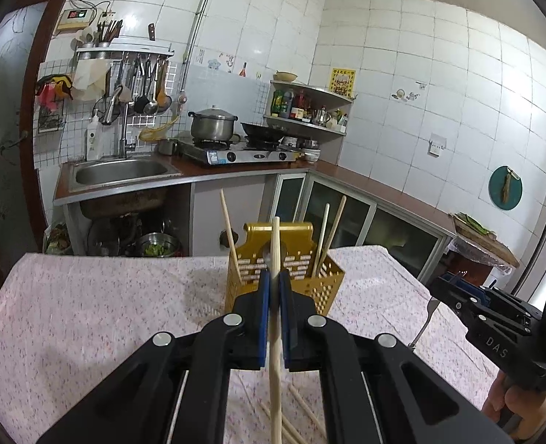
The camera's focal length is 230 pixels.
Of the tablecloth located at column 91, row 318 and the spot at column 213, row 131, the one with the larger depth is the spot at column 213, row 131.
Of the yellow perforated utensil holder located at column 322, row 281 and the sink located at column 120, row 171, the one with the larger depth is the sink.
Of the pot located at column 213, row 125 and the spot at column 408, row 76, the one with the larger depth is the spot at column 408, row 76.
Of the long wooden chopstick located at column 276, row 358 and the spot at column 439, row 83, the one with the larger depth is the spot at column 439, row 83.
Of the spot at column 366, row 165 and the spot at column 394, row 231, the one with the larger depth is the spot at column 366, row 165.
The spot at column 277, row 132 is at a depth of 143 centimetres.
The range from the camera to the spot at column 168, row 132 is 126 centimetres.
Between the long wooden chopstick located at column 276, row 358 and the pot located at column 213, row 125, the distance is 119 centimetres.
